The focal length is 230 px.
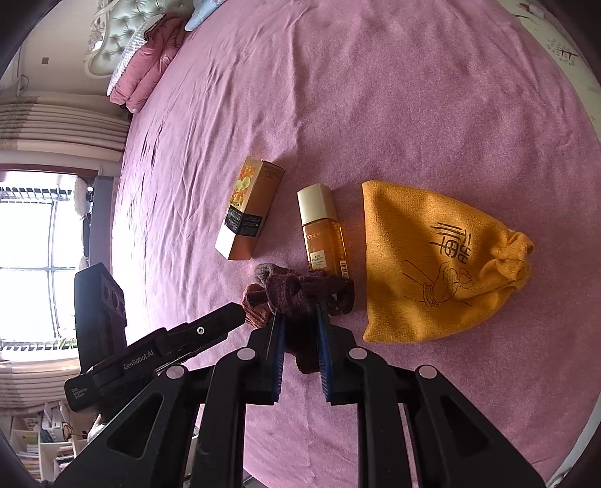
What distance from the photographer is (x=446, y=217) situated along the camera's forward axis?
13.0 cm

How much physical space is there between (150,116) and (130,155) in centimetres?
37.0

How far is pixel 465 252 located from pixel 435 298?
0.04 metres

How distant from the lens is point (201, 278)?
376mm

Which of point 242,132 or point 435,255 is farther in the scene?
point 242,132

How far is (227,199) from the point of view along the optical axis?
334 millimetres

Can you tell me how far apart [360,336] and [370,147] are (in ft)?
0.59

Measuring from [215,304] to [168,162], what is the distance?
1.377 feet

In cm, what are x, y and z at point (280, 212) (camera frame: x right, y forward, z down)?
(-2.2, 26.5, -4.7)

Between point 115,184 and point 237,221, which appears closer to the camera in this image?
point 237,221

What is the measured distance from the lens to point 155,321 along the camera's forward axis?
0.56 m

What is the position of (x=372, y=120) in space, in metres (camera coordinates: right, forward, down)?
(0.073, 0.195, -0.131)

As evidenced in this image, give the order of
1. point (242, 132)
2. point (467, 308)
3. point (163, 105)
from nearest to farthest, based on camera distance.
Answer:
point (467, 308) → point (242, 132) → point (163, 105)

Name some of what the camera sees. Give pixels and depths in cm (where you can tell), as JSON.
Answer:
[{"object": "dark maroon sock", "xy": [297, 293]}, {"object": "yellow drawstring pouch", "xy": [436, 263], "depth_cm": 14.3}, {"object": "bottle", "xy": [323, 229], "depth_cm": 20.1}, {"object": "bright window", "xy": [38, 244]}]

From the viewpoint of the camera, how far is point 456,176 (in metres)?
0.15

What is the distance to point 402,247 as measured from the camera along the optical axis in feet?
0.50

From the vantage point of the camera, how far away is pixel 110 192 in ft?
4.95

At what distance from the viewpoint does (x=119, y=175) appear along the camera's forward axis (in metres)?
1.54
